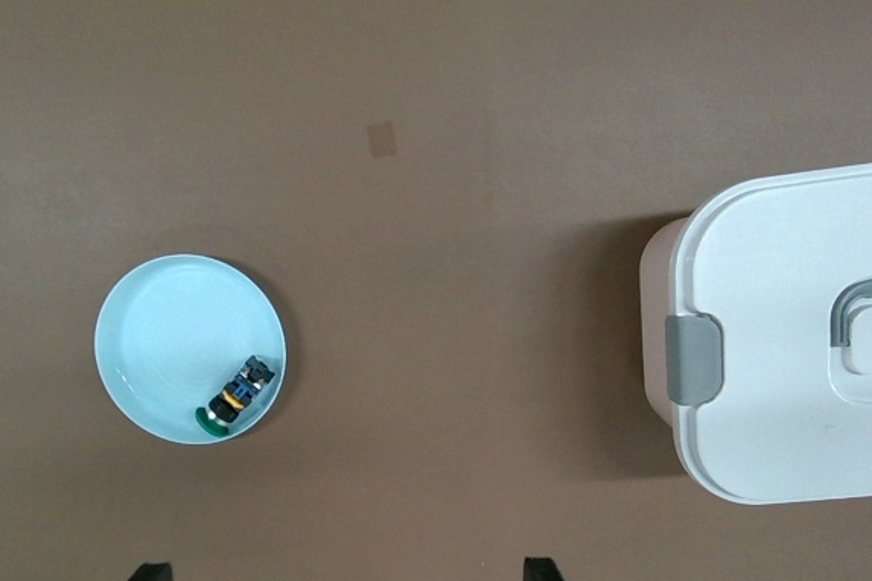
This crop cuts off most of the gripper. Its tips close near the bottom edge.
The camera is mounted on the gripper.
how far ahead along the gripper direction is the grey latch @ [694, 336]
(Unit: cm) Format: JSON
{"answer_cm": 25.1}
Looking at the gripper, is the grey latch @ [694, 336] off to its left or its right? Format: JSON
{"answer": "right"}
